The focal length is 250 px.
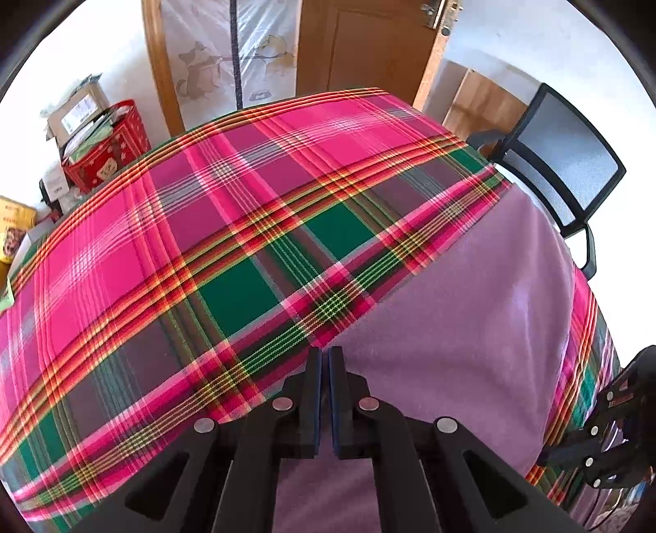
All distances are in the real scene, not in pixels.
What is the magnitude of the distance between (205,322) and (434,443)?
0.125 m

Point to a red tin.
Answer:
(105, 152)

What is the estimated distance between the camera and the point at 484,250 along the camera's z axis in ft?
0.530

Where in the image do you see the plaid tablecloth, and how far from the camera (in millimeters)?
[172,245], 145 millimeters

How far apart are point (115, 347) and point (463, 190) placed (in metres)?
0.307

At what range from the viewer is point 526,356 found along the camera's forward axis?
0.129 m

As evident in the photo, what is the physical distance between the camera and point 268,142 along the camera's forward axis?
7.79 inches

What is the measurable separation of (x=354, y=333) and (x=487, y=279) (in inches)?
4.12

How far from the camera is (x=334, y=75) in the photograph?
33.67 inches

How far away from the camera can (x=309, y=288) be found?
5.68 inches

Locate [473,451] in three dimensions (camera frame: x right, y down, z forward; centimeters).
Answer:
(4.3, 4.7, 5.2)

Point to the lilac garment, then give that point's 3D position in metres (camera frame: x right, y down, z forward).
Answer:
[471, 312], at (0.090, 0.015, 0.137)

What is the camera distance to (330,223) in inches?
6.52

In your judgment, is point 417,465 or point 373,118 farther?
point 373,118

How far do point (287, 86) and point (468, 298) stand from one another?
5.463 ft

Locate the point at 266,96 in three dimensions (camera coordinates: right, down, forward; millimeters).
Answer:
(-358, -1152, 1165)

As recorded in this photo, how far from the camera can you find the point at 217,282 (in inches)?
5.49

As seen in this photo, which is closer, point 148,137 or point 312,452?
point 312,452

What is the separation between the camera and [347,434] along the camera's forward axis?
6.6 cm

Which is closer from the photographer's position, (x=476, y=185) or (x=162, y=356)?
(x=162, y=356)

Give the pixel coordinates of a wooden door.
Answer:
[368,46]

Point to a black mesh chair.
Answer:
(566, 165)
